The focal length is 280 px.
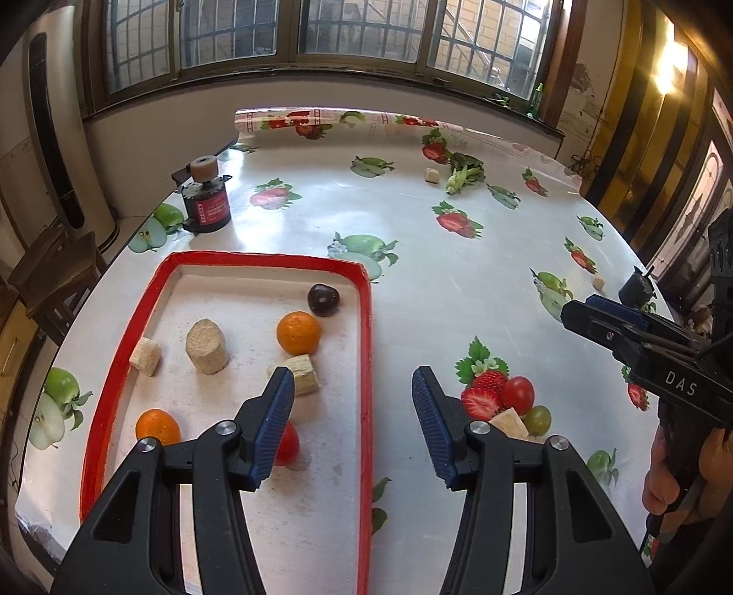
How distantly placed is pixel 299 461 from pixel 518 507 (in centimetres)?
18.0

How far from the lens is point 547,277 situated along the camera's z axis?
32.9 cm

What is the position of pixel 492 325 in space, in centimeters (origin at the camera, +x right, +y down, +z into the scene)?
(14.5, 2.6, 26.6)

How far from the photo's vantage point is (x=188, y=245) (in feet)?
0.993

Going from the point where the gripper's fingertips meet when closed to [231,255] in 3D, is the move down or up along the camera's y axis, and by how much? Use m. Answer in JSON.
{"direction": "up", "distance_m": 0.078}

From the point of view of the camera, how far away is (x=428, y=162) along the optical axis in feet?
1.687

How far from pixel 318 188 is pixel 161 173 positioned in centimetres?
154.0

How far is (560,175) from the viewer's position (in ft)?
1.797

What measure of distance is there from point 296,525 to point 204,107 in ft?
5.216

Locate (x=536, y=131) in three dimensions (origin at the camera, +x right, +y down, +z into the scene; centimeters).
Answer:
(91.5, -83.6, 98.7)

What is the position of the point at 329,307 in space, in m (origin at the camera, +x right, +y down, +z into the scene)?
(-0.020, 0.006, 0.243)

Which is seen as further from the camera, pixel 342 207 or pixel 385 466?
pixel 342 207

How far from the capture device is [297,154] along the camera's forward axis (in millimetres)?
481

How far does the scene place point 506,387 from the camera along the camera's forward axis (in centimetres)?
20.2

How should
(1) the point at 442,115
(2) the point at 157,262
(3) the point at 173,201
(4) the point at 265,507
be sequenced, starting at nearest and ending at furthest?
(4) the point at 265,507 → (2) the point at 157,262 → (3) the point at 173,201 → (1) the point at 442,115

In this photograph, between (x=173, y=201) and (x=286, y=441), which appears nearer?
(x=286, y=441)

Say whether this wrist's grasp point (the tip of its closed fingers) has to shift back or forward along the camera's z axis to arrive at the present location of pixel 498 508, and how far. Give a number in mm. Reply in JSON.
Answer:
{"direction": "back", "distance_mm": 86}

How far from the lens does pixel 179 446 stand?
69 mm

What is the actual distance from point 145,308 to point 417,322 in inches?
10.11

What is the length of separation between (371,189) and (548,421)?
385 mm

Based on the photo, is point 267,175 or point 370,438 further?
point 267,175

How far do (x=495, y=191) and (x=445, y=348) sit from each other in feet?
1.328

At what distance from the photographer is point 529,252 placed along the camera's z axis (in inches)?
14.16

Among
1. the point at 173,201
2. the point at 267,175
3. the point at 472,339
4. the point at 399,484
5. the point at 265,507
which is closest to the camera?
the point at 265,507

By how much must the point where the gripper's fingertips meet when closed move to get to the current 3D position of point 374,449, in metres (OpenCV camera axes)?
(0.017, 0.073, 0.053)

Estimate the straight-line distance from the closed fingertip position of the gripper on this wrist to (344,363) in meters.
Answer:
0.096

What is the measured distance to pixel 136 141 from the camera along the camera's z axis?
1.101m
